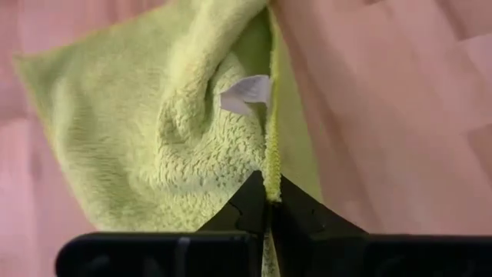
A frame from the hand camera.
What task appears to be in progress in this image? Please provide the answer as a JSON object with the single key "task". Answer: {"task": "handling a cloth with the gripper, possibly to lift or fold it"}
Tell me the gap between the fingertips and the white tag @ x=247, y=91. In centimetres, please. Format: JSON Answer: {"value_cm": 7.0}
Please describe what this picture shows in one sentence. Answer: The picture shows a yellow-green, towel-like cloth with a small white tag, held at its edge by a black gripper above a pinkish surface with a plank-like pattern.
